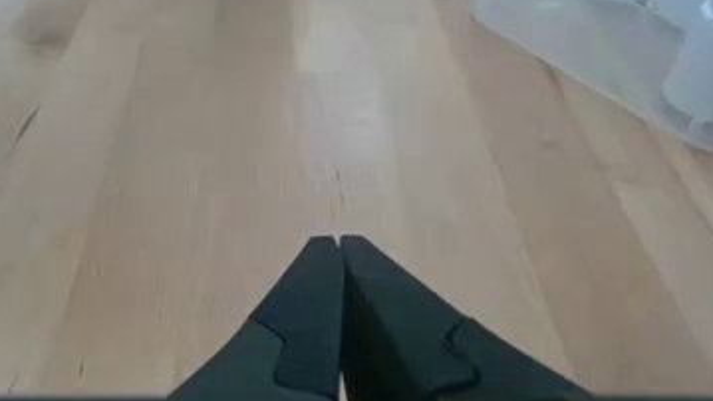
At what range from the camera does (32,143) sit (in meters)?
0.320

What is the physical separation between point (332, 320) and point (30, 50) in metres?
0.384

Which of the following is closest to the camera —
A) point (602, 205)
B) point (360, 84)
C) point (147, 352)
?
point (147, 352)

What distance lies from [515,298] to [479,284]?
0.046 ft

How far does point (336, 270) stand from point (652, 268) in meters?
0.220

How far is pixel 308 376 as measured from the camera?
6.4cm

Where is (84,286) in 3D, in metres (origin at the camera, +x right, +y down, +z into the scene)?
(-0.111, 0.035, 0.256)

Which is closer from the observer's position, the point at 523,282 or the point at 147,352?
the point at 147,352

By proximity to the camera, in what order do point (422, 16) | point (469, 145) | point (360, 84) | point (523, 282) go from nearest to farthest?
point (523, 282) → point (469, 145) → point (360, 84) → point (422, 16)

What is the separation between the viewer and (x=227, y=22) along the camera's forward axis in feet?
1.361

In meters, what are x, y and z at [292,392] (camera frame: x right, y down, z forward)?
(-0.006, 0.018, 0.061)

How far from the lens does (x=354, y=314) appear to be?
0.090 m

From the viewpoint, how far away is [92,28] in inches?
15.98

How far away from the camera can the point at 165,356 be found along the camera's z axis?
23.5cm

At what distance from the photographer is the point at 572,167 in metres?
0.319

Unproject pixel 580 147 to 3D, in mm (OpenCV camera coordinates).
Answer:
(107, -26, 331)

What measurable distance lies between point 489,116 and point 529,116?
2.0cm

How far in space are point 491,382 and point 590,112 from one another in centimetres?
31.2

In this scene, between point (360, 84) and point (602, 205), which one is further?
point (360, 84)

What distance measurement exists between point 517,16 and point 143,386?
0.291 metres

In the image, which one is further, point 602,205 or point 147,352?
point 602,205

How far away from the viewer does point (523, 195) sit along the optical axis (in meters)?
0.304

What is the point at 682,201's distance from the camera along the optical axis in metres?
0.306
